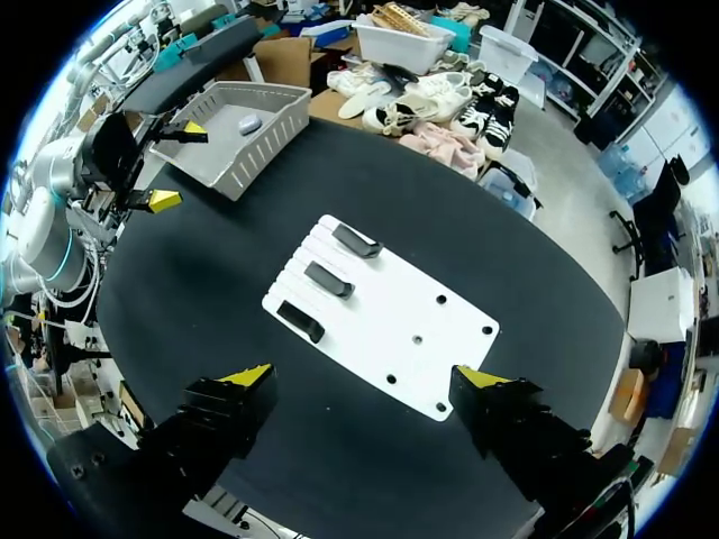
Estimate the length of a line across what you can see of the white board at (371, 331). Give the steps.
Actual size ≈ 15.9 cm
Edges: (348, 369), (413, 266)
Apparent size = √((413 − 348)² + (369 − 266)²) = 122 px
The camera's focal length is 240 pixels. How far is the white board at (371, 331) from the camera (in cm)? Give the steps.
Depth = focal length × actual size ÷ apparent size = 240 × 15.9 ÷ 122 = 31.3 cm
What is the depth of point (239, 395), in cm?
6.5
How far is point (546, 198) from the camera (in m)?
1.21
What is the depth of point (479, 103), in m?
0.60
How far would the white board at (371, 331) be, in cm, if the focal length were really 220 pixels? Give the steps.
Depth = focal length × actual size ÷ apparent size = 220 × 15.9 ÷ 122 = 28.7 cm
